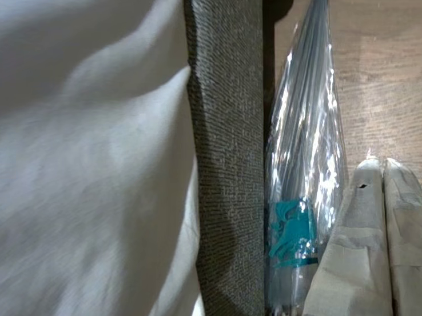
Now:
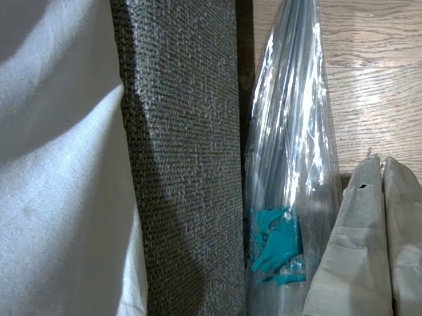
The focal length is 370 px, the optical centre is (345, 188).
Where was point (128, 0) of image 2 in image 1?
[194, 8]
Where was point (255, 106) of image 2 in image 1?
[275, 113]
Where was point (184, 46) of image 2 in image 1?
[228, 48]
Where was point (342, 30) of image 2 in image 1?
[350, 51]
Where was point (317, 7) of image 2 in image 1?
[329, 31]
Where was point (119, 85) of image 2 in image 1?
[187, 66]
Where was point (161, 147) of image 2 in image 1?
[211, 120]
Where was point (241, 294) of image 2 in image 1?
[260, 270]
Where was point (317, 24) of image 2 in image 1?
[329, 45]
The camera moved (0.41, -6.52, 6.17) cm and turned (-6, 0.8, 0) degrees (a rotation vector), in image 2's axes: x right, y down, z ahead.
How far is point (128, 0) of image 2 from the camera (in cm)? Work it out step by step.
Same point in image 1: (194, 8)
Lens distortion: small
Without the rotation = (194, 8) rotated by (6, -0.8, 0) degrees = (179, -44)
Shift in x = 179 - 128 = 51 px
Pixels from centre = 179 - 345 = -166 px
Depth = (focal length * move right - pixels from centre * move ahead) / shift = (370 * 0.41 - (-166) * 6.17) / 51 = (151.7 - (-1024.22)) / 51 = 1175.92 / 51 = 23.1 cm
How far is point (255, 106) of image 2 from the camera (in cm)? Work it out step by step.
Same point in image 1: (275, 113)
Lens distortion: small
Without the rotation = (275, 113) rotated by (6, -0.8, 0) degrees = (268, 71)
Shift in y = 71 - 106 = -35 px
Pixels from centre = 71 - 188 = -117 px
Depth = (focal length * move down - pixels from centre * move ahead) / shift = (370 * (-6.52) - (-117) * 6.17) / (-35) = (-2412.4 - (-721.89)) / (-35) = -1690.51 / (-35) = 48.3 cm
